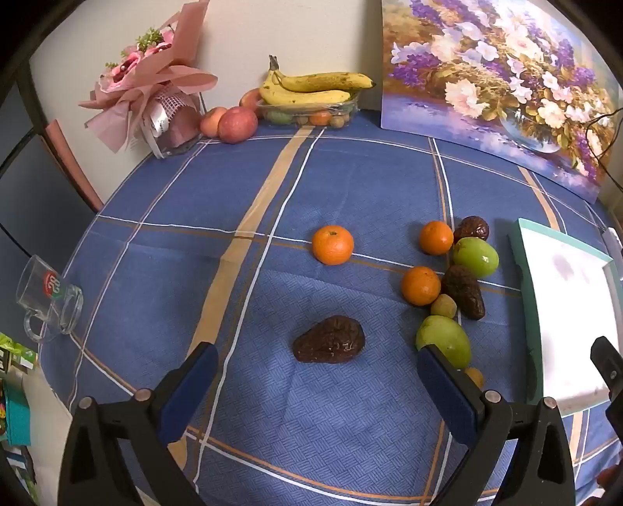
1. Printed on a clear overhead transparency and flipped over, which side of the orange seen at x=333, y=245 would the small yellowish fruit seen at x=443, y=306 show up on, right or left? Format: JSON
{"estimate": "left"}
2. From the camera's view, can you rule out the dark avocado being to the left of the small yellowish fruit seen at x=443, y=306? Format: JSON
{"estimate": "no"}
